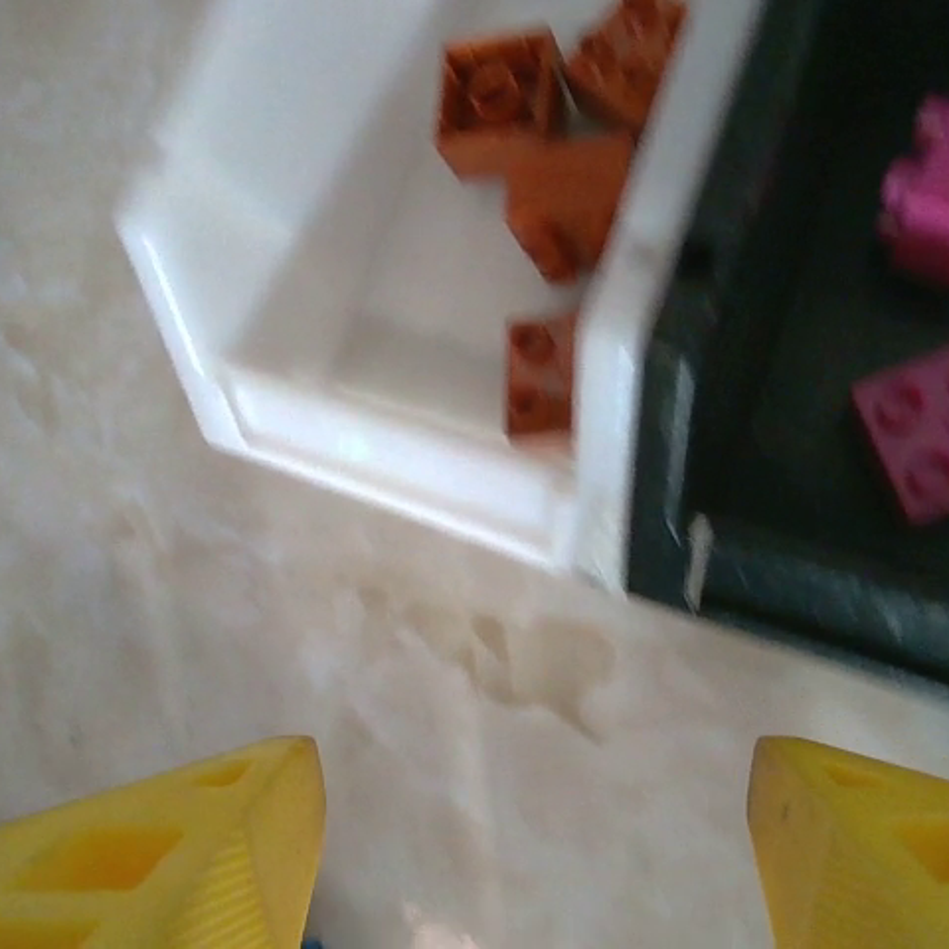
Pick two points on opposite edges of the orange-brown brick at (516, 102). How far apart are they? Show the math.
Physical span ≈ 3.4 cm
Endpoints: (439, 111), (563, 97)
Apparent span = √((563 - 439)² + (111 - 97)²) = 125 px
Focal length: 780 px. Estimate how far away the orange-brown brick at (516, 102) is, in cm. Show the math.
Depth = focal length × physical span / apparent span = 780 × 3.4 / 125 = 21.2 cm
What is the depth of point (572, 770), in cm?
19.5
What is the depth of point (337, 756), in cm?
21.5
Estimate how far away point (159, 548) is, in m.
0.247
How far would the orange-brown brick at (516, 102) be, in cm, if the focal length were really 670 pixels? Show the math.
Depth = focal length × physical span / apparent span = 670 × 3.4 / 125 = 18.2 cm
